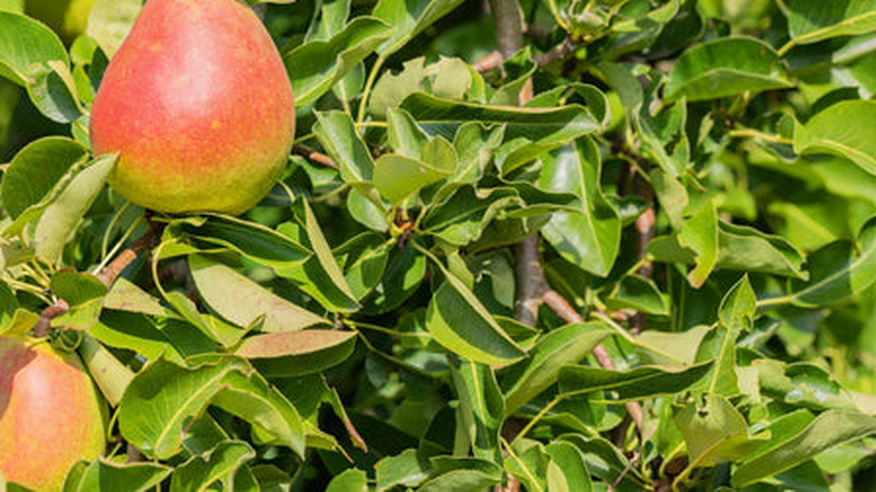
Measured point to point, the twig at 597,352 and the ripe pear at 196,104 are 20.7 cm apart.
